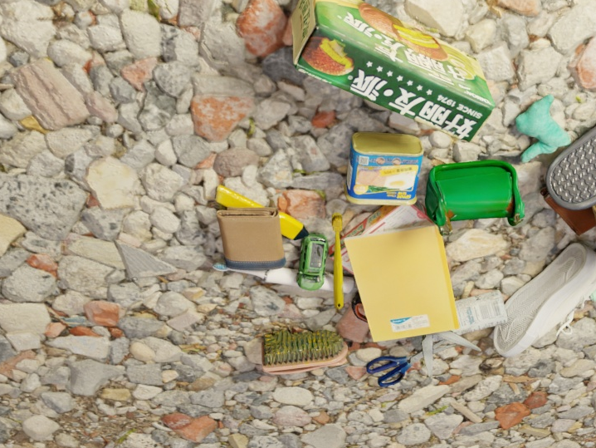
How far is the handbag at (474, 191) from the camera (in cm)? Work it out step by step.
Edge pixels: (424, 205), (524, 205)
Actual span across the line of sight ≈ 13.9 cm
Apparent span = 524 − 424 = 100 px
Focal length ≈ 760 px
Depth = focal length × actual span ÷ apparent span = 760 × 13.9 ÷ 100 = 105.6 cm
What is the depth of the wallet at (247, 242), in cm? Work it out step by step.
Edge pixels: (221, 238), (282, 238)
Actual span across the line of sight ≈ 8.8 cm
Apparent span = 282 − 221 = 61 px
Depth = focal length × actual span ÷ apparent span = 760 × 8.8 ÷ 61 = 109.6 cm
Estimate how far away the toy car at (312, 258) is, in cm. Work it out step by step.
Edge pixels: (316, 234), (309, 290)
Actual span across the line of sight ≈ 8.6 cm
Apparent span = √((316 − 309)² + (290 − 234)²) = 56 px
Depth = focal length × actual span ÷ apparent span = 760 × 8.6 ÷ 56 = 116.7 cm
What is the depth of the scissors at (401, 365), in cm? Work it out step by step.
Edge pixels: (369, 374), (444, 340)
Actual span across the line of sight ≈ 15.2 cm
Apparent span = √((444 − 369)² + (374 − 340)²) = 82 px
Depth = focal length × actual span ÷ apparent span = 760 × 15.2 ÷ 82 = 140.9 cm
